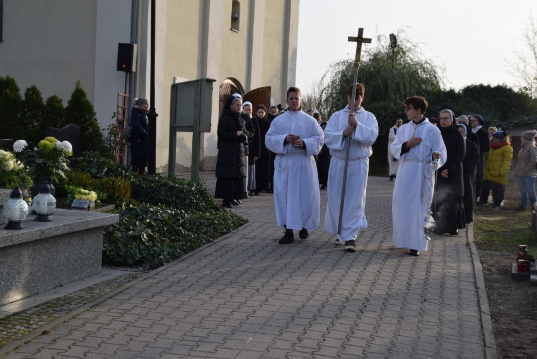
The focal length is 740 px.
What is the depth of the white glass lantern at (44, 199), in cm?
653.9
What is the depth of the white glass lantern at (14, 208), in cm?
599.6
